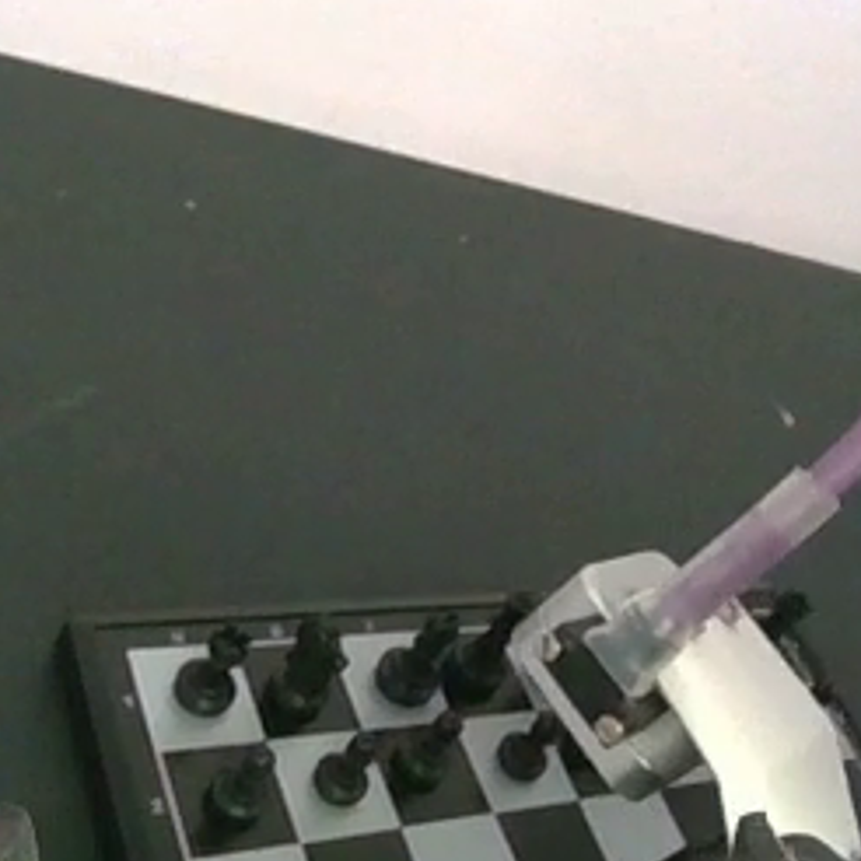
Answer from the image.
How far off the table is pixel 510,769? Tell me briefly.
It's 17 mm up.

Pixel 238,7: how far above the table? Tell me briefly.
Its height is 36 mm.

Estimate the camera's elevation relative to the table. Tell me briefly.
The camera is at 321 mm.

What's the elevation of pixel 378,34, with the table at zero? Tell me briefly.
Its height is 44 mm.

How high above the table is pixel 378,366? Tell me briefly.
Its height is 0 mm.

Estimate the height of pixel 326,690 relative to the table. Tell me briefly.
It's 22 mm up.

